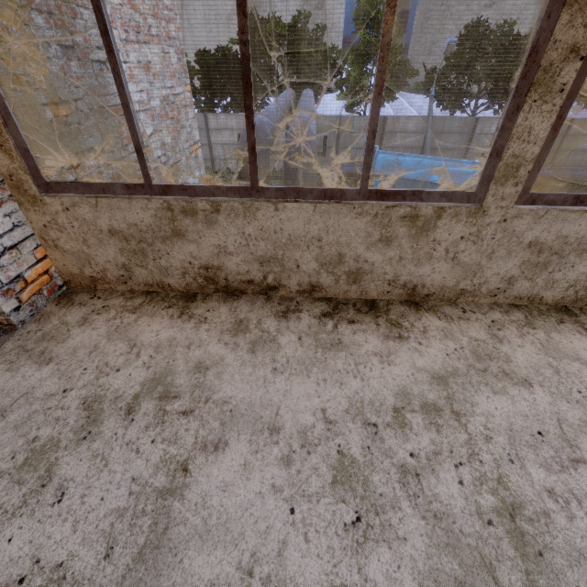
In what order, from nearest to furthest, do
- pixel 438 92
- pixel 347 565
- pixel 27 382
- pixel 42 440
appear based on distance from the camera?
1. pixel 347 565
2. pixel 42 440
3. pixel 27 382
4. pixel 438 92

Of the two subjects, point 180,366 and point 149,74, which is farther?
point 149,74

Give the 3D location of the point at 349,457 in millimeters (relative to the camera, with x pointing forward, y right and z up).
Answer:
(1456, 280, -812)

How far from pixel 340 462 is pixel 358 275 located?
134 cm

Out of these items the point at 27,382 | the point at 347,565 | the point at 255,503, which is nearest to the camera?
the point at 347,565

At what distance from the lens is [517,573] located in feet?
3.69

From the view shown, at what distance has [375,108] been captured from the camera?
164cm

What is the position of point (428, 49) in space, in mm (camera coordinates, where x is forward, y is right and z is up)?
(76562, 35291, 63523)

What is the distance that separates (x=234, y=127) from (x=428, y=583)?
22.5 metres

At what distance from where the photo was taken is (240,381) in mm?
1802

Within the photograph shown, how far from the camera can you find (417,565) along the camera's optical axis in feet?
3.75

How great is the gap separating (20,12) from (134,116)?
1380 millimetres

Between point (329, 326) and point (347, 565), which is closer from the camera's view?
point (347, 565)

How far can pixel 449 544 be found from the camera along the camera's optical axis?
46.9 inches

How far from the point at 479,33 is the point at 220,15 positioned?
65.5 m

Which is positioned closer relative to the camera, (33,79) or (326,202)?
(326,202)

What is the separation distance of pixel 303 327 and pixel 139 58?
3843mm

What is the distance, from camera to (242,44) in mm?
1499

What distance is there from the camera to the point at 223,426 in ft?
5.16

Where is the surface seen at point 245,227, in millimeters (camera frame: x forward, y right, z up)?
(2109, -346, 471)

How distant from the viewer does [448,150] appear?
19.8 metres

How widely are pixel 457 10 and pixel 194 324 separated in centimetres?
10086

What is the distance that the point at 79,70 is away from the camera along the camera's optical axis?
2598mm
